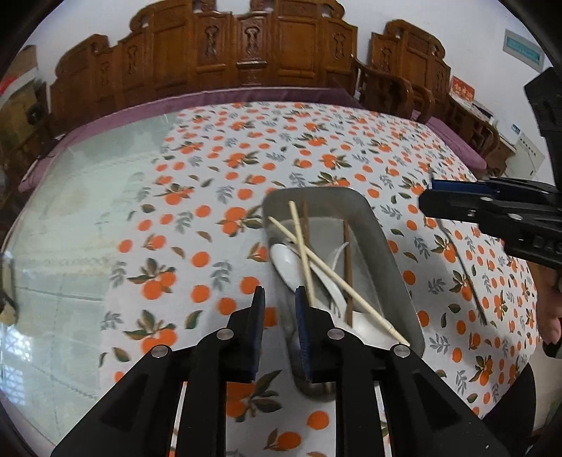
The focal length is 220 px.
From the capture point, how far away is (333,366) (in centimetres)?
6.7

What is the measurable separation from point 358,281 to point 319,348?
17.4cm

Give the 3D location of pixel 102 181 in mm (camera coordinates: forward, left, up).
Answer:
(321, 367, 119)

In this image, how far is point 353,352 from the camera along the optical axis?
0.068 metres

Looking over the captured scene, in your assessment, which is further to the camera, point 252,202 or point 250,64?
point 250,64

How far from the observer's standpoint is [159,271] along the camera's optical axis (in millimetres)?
224

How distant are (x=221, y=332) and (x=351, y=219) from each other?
0.233 metres

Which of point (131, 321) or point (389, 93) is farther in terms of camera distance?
point (389, 93)

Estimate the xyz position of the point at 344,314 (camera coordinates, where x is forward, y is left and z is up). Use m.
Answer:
(0.189, -0.060, -0.071)

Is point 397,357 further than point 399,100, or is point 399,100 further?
point 399,100

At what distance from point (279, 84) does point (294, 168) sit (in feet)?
3.146

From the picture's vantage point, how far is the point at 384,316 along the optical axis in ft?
0.681

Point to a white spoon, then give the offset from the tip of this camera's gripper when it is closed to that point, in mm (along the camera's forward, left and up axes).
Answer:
(286, 262), offset (89, -6, 11)

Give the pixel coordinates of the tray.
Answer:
(386,246)

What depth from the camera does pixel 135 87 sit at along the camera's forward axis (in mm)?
803

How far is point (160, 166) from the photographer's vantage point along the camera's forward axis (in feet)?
1.104

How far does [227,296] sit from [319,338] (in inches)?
6.03

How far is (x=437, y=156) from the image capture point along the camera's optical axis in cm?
45.3

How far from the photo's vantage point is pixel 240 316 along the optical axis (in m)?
0.096
